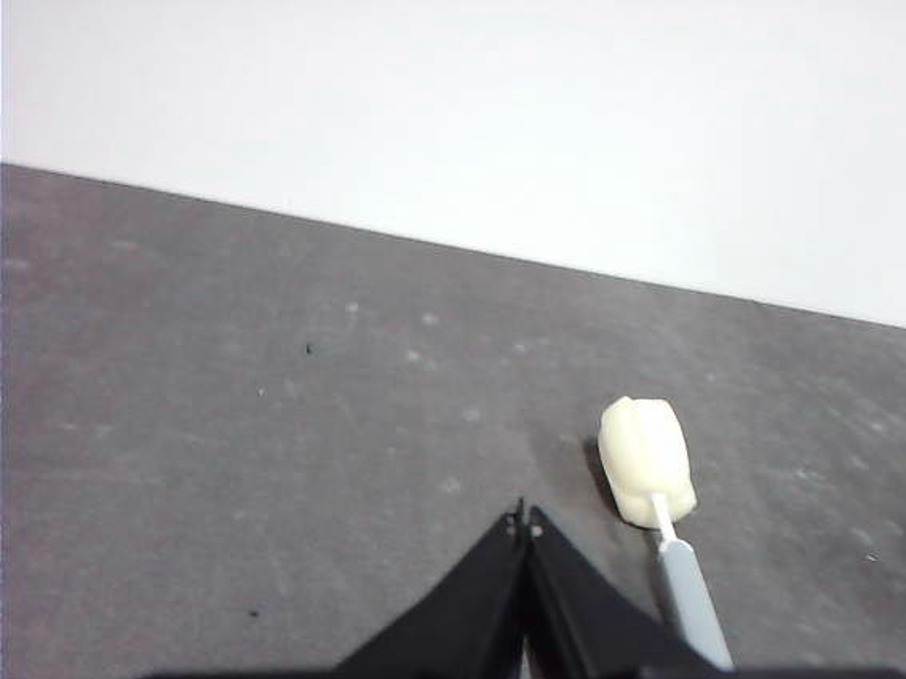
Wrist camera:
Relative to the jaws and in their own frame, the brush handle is 8.4 cm to the right, 15.9 cm down and 19.5 cm forward.
